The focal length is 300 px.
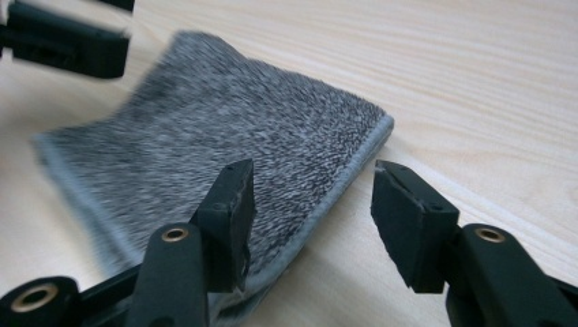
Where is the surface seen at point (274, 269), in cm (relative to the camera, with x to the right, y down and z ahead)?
(-0.4, 3.4, 9.6)

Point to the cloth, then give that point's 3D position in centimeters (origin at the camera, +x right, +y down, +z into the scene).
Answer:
(225, 136), at (-3.5, -1.5, 16.5)

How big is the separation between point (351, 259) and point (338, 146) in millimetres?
50

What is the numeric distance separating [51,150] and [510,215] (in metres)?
0.244

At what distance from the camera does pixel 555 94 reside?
0.182 metres

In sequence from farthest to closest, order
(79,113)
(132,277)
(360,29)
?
(360,29), (79,113), (132,277)

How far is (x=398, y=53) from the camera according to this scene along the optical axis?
0.221m

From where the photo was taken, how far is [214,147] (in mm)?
163

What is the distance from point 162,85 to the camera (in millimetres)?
193

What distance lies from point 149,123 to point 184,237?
0.140m

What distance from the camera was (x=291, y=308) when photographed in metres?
0.121

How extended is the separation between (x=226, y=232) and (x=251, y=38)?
220 mm

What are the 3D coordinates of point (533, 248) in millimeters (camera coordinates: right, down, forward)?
(106, 37, 127)

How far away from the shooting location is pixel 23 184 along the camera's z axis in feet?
0.573

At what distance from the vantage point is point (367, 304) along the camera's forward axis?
120 millimetres

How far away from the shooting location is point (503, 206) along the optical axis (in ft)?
0.460

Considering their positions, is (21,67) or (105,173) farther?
(21,67)

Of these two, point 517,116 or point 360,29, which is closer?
point 517,116
